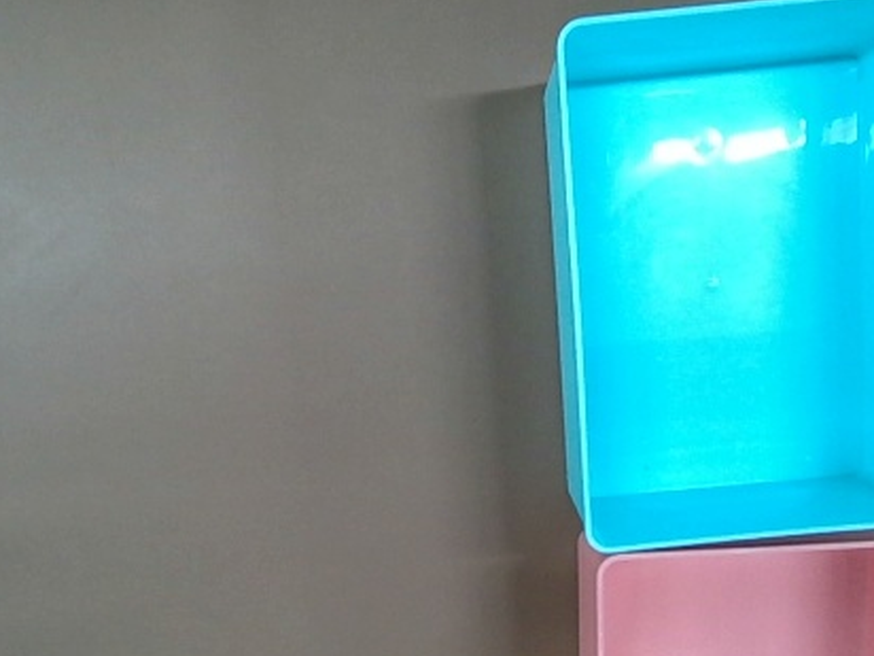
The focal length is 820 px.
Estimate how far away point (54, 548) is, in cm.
62.8
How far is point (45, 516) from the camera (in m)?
0.624
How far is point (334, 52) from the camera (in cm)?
56.9
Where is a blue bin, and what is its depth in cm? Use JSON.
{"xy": [760, 158], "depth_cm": 57.7}
